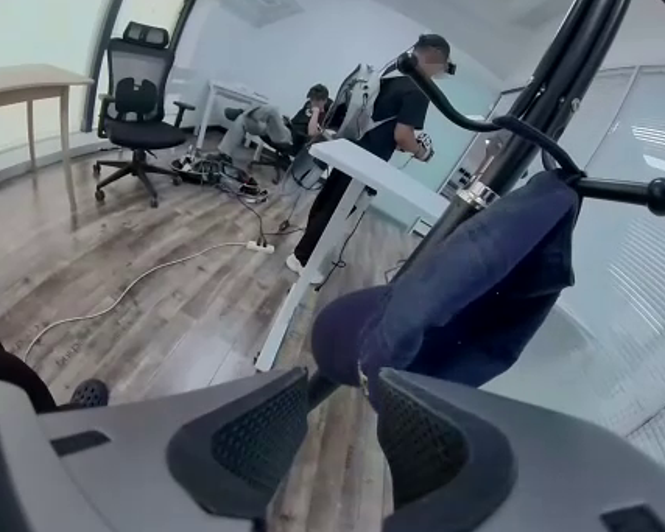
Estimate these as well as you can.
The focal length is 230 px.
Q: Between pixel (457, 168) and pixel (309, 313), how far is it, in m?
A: That's roughly 2.532 meters.
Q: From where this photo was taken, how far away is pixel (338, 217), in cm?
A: The depth is 74.7 centimeters.
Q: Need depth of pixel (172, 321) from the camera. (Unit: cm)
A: I'd say 88.0 centimeters.
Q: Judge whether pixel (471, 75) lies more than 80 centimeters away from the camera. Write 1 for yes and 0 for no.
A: 1
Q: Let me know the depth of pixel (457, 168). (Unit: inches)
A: 100.0 inches from the camera.
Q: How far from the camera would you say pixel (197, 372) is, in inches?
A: About 31.0 inches from the camera.
